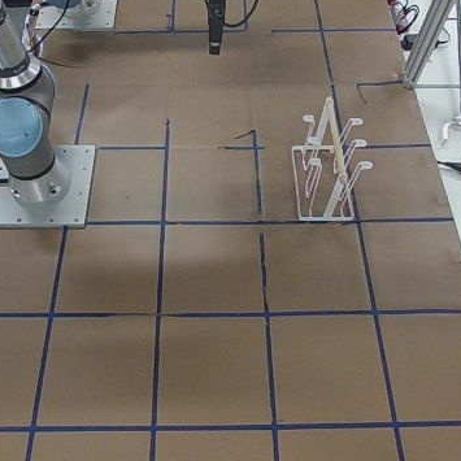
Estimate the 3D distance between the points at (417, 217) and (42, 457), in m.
0.994
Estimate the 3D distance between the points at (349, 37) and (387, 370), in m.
1.059
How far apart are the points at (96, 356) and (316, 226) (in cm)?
59.4
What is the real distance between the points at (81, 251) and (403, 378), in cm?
76.6
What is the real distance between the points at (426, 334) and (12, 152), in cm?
97.9
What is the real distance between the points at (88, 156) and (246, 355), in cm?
66.1
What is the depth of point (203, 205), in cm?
120.2
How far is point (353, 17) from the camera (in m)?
1.564
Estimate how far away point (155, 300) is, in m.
1.079
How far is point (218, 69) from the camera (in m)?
1.451
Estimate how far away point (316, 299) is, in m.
1.076
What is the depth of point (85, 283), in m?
1.099
